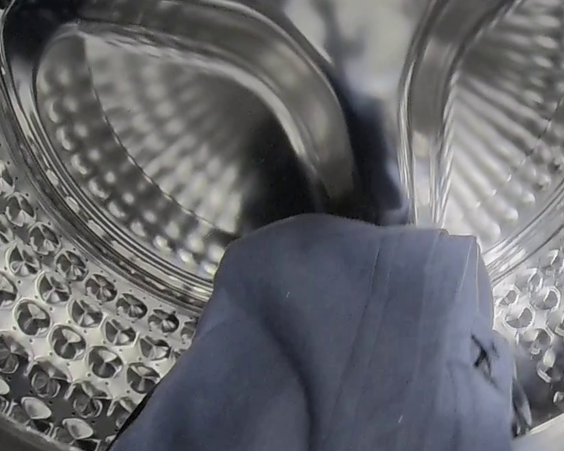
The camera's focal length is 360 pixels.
<question>In this picture, how far from the camera is the spot at (219,71)? I need it in centimetres.</question>
<answer>Roughly 23.5 cm.</answer>
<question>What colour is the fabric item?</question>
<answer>It's a muted greyish blue.</answer>
<question>Using depth, how far is the spot at (219,71) from the spot at (219,95)? I need it in centimetres.</question>
<answer>Roughly 1.6 cm.</answer>
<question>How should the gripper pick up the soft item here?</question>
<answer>Pinch a fold and lift gently.</answer>
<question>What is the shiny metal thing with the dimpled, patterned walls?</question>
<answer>A washing machine or dryer drum.</answer>
<question>In this picture, how far from the camera is the drum seen at (181,125)? I need it in centimetres.</question>
<answer>Roughly 26.1 cm.</answer>
